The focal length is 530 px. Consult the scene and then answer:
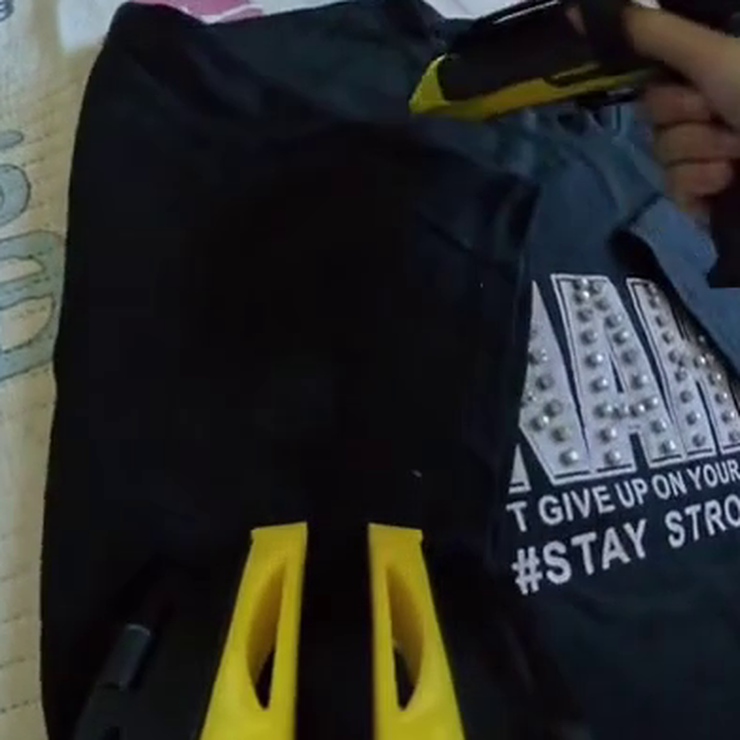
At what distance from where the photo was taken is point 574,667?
24.3 cm

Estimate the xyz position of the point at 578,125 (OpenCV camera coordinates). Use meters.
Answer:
(0.183, -0.227, 0.448)

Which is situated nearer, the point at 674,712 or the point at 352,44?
the point at 674,712

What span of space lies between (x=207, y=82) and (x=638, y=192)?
35.7cm

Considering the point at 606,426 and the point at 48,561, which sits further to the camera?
the point at 606,426

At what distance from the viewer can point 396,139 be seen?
36.0 cm

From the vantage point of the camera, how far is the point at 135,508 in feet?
0.72

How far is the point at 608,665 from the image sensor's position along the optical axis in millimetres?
249

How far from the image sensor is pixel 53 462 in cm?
21.4

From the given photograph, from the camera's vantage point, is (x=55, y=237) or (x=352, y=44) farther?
(x=352, y=44)

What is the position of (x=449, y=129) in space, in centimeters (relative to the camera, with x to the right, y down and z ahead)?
(5.9, -18.2, 38.8)

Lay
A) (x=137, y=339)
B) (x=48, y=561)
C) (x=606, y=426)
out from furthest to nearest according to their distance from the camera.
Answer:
(x=606, y=426) > (x=137, y=339) > (x=48, y=561)

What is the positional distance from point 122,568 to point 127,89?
30.2cm

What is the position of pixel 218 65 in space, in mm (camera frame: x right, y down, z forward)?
(-102, -225, 352)

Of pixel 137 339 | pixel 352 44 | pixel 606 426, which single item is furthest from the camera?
pixel 352 44

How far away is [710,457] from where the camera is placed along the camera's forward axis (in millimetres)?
343

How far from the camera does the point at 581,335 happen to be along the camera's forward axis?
0.35 meters

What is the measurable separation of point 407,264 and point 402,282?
0.01 meters

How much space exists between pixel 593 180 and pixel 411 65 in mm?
171

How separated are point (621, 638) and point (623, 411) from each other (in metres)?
0.14

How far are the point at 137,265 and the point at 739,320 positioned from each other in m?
0.47

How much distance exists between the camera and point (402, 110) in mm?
379

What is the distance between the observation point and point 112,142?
0.968 ft
